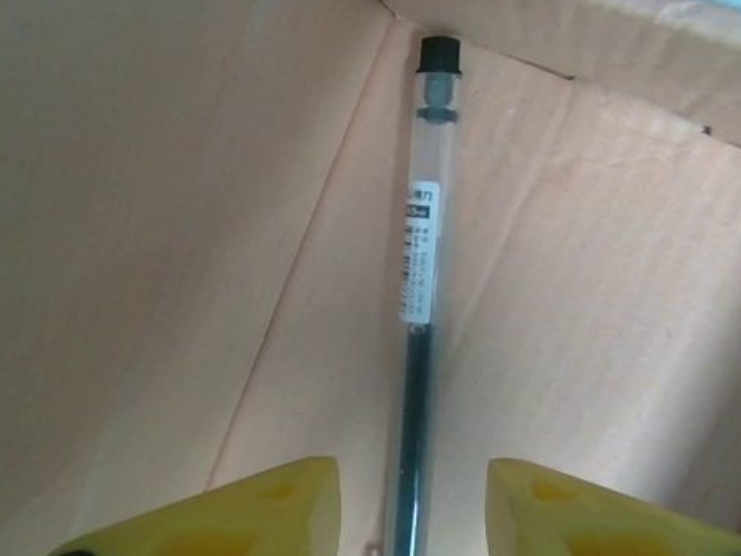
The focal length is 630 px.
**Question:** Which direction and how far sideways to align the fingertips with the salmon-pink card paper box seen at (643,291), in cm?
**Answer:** right 4.3cm

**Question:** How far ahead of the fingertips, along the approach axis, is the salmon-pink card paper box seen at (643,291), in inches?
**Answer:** 1.4in

